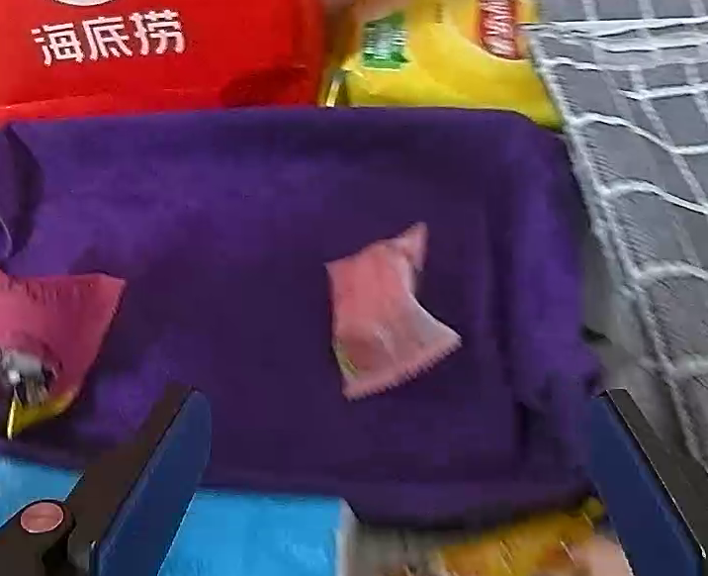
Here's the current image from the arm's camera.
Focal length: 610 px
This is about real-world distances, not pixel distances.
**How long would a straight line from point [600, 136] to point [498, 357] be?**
approx 114 mm

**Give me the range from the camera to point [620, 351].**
It's 265 mm away.

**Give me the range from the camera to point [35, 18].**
Point [35, 18] sits about 280 mm away.

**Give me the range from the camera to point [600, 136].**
About 262 mm.

